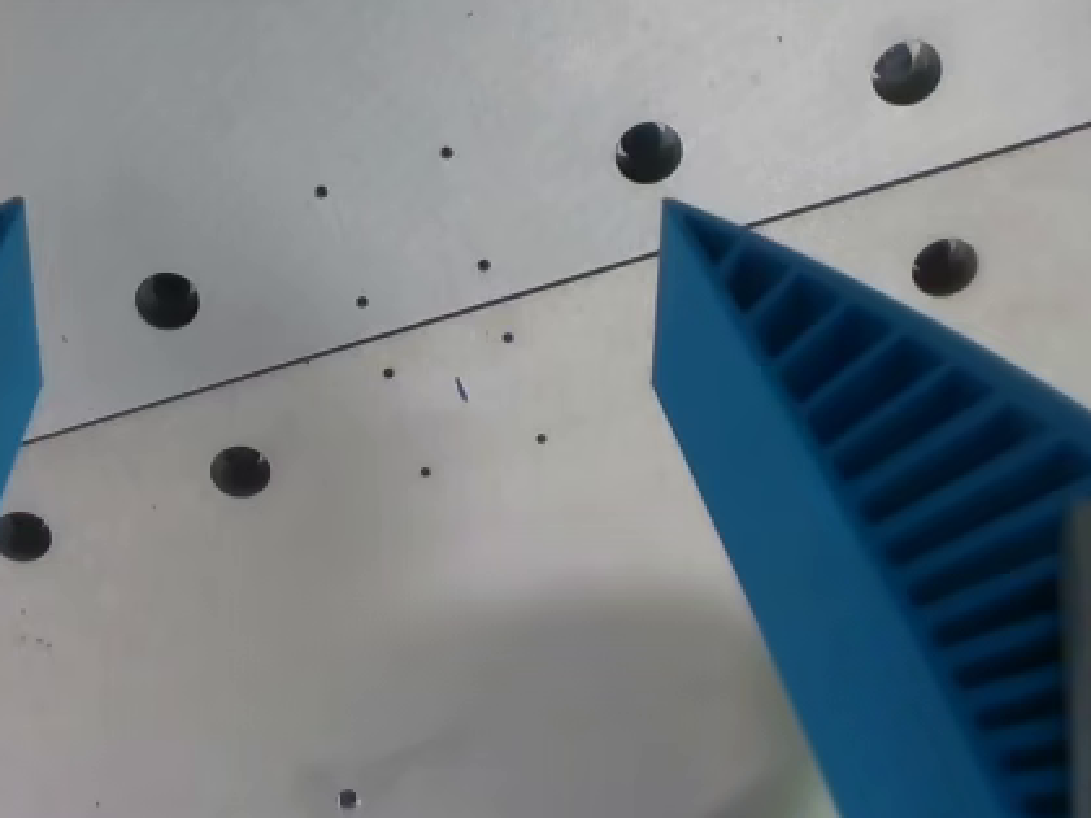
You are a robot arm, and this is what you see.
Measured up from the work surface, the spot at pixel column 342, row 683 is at 0.0 inches.
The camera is 15.7 inches above the work surface.
